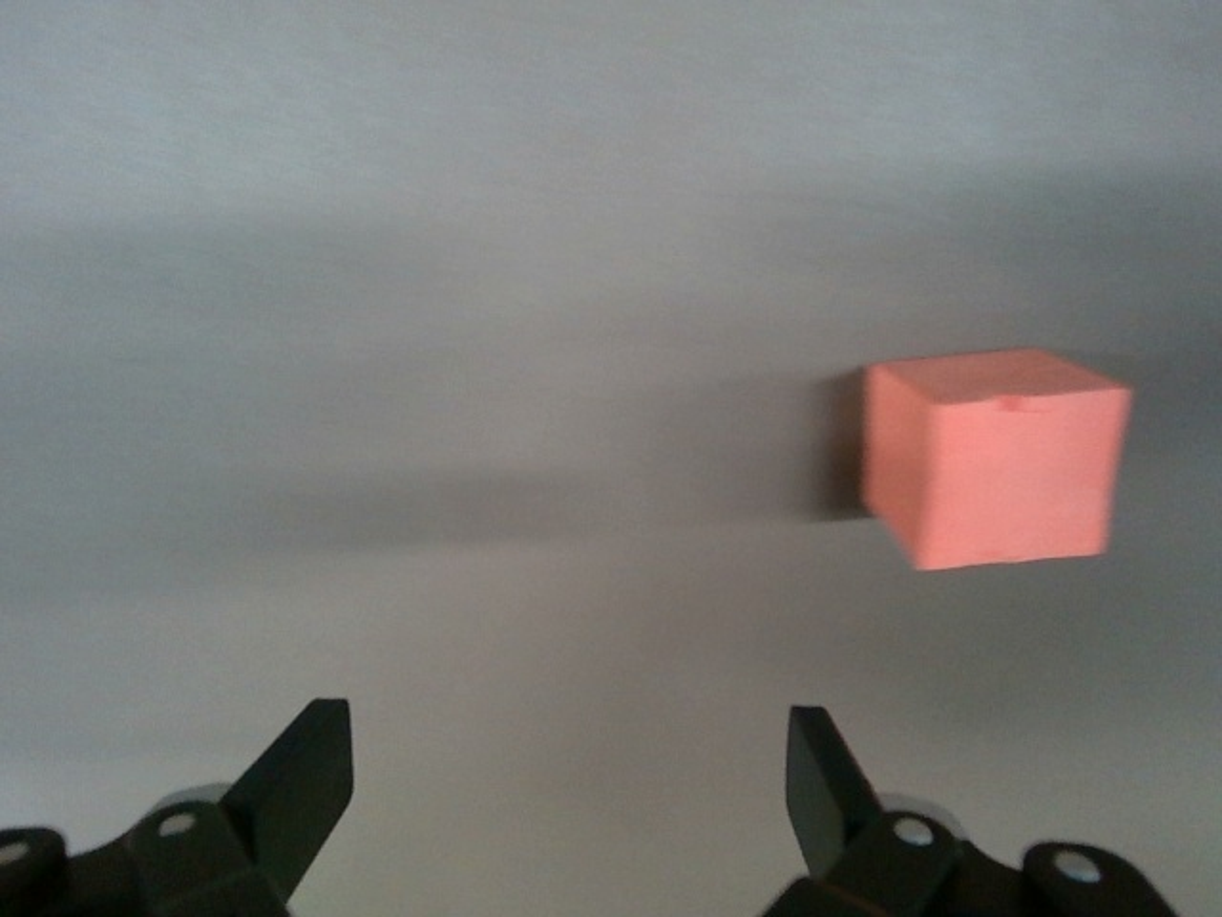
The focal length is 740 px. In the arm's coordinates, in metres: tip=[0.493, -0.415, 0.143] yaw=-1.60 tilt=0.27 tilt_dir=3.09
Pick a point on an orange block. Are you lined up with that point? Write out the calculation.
Orange block: pixel (990, 447)
Going straight down, the gripper lands at: (593, 492)
Gap right in the picture ≈ 0.129 m
Gap up in the picture ≈ 0.038 m
Picture right, in the arm's axes = (cos(yaw), sin(yaw)) = (cos(-1.60), sin(-1.60)) = (-0.029, -1.000)
Picture up, in the arm's axes = (-sin(yaw), cos(yaw)) = (1.000, -0.029)
Move = gap right * picture right + gap up * picture up = 0.129 * (-0.029, -1.000) + 0.038 * (1.000, -0.029) = (0.034, -0.130) m
New position = tip + move = (0.493, -0.415) + (0.034, -0.130) = (0.527, -0.545) m
Length of the move = sqrt(0.034^2 + (-0.130)^2) = 0.134 m
Lined up (within 0.02 m)? 0.134 >= 0.02, so no
